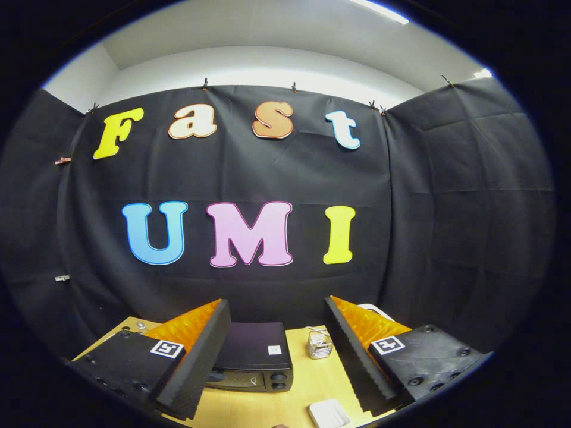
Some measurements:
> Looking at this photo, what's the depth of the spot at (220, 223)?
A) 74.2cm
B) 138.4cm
A)
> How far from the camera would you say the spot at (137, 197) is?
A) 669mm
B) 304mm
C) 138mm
A)
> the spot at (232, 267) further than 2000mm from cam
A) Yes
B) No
B)
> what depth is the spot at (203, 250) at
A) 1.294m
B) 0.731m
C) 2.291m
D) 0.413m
B)
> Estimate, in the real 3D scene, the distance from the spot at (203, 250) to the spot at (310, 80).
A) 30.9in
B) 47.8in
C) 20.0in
B)
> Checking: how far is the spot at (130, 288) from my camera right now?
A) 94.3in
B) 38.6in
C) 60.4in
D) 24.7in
D)
